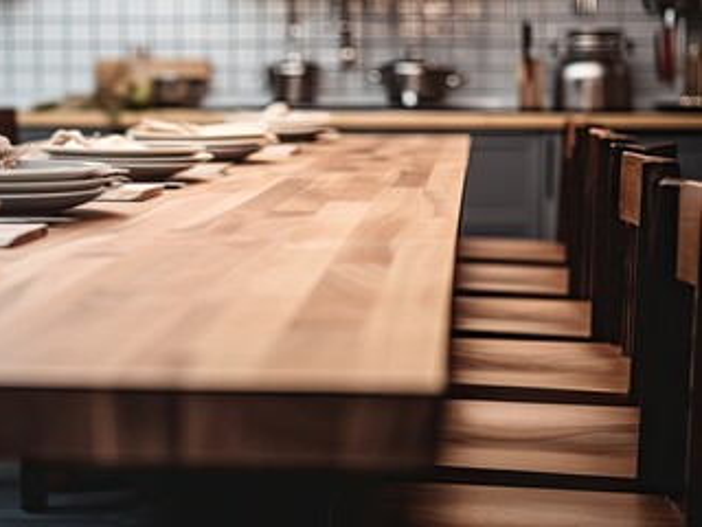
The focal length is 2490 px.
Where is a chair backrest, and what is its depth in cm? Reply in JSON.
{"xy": [654, 315], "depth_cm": 290.0}
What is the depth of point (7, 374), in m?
2.06
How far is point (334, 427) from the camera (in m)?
2.00
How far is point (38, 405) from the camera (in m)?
2.04
